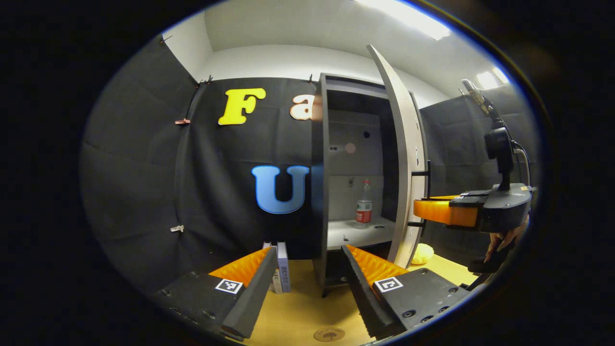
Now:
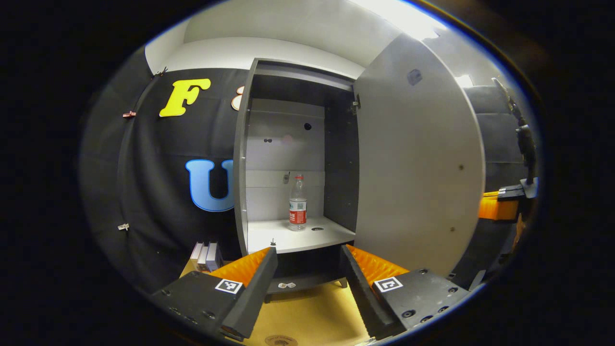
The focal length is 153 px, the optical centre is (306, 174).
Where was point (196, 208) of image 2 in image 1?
[261, 210]
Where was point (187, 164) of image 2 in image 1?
[253, 170]
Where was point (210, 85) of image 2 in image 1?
[266, 94]
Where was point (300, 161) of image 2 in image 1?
[362, 167]
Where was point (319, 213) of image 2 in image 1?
[378, 212]
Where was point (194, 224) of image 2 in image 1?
[260, 225]
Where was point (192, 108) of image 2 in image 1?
[252, 117]
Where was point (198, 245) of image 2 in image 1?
[265, 244]
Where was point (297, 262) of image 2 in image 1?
hidden
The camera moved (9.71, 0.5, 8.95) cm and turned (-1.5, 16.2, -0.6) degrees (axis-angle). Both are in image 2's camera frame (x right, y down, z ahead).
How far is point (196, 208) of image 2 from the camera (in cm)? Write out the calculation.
In image 1: (261, 210)
Lens distortion: too large to triangulate
Depth ≈ 64.4 cm
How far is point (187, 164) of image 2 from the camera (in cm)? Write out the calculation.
In image 1: (253, 170)
Lens distortion: too large to triangulate
Depth ≈ 63.0 cm
